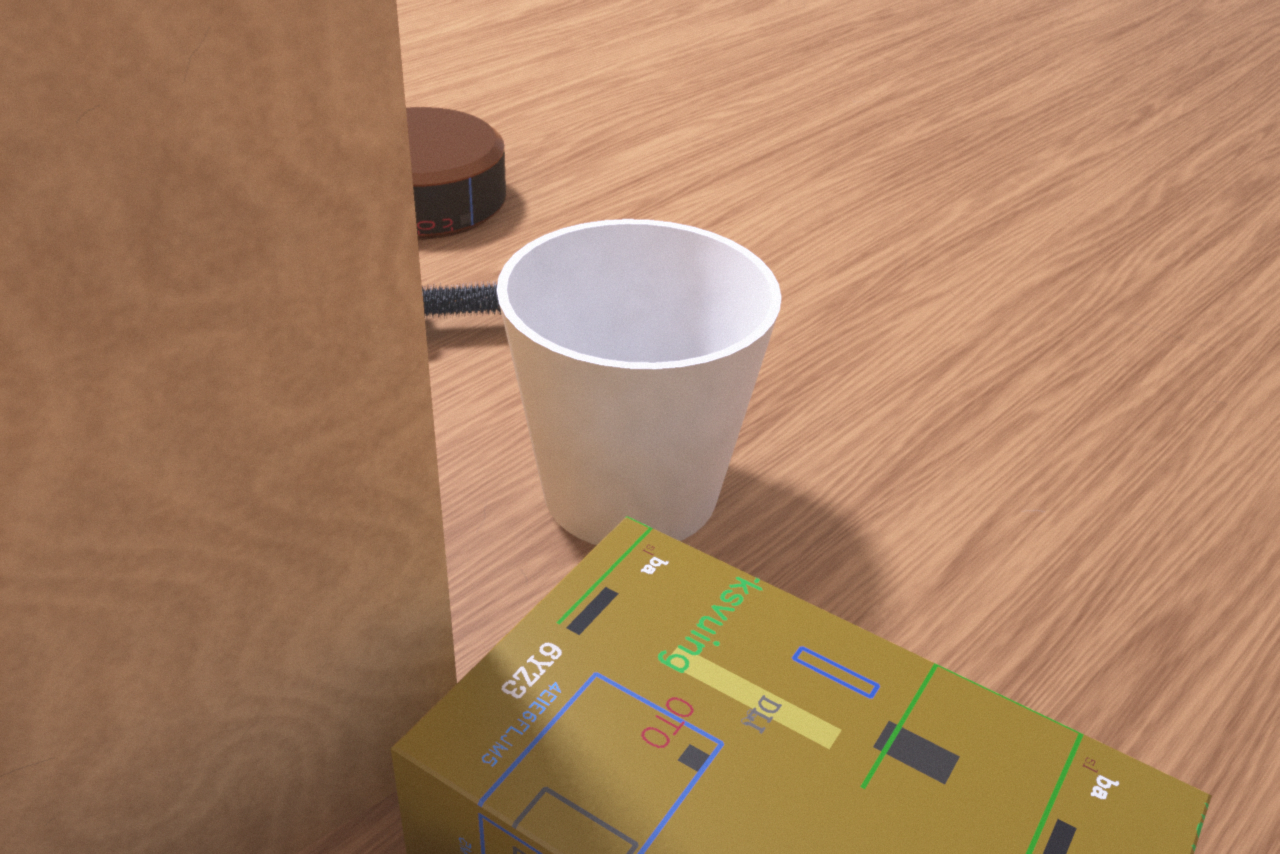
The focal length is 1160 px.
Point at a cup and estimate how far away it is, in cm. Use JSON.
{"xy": [634, 411], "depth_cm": 35.0}
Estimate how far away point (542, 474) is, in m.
0.400
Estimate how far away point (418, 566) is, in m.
0.282
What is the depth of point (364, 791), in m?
0.313
